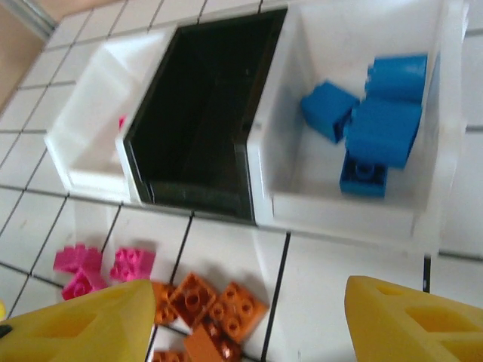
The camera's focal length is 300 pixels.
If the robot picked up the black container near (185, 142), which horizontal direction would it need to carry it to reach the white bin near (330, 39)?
right
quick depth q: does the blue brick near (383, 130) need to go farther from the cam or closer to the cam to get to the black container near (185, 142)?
farther
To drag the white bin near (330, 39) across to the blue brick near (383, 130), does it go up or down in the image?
down
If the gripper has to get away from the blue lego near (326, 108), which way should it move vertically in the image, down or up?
down
